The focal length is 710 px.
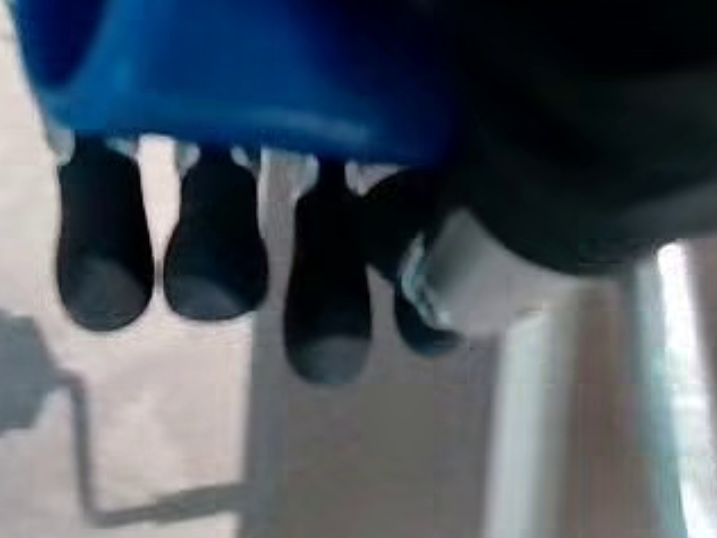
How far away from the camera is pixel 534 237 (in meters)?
0.085

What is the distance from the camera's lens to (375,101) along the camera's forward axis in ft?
0.277

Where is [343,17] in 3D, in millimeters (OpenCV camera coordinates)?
(-2, -26, 80)

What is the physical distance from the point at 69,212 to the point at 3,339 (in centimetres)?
35.5

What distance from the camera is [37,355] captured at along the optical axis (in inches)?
17.21

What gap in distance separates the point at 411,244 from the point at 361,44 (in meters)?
0.040

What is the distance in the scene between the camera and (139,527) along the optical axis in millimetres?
481

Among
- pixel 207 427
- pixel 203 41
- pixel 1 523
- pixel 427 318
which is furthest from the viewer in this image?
pixel 207 427

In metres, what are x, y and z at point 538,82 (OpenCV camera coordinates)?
(0.016, -0.016, 0.068)

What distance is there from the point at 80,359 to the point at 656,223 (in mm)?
440

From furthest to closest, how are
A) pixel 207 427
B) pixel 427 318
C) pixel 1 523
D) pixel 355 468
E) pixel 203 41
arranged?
pixel 355 468 → pixel 207 427 → pixel 1 523 → pixel 427 318 → pixel 203 41

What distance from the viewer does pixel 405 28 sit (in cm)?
8.5

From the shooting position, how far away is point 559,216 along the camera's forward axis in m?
0.079

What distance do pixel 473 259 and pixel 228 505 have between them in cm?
48.0

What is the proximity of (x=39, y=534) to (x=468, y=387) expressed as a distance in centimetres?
40.6

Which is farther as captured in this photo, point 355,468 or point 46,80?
point 355,468

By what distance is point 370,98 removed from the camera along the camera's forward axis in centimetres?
8.4

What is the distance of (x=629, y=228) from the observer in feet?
0.250

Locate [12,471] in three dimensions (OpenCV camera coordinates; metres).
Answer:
(-0.220, 0.127, 0.426)

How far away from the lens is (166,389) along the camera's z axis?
49.5 centimetres

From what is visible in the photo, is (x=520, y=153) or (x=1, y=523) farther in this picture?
(x=1, y=523)

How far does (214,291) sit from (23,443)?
378 millimetres
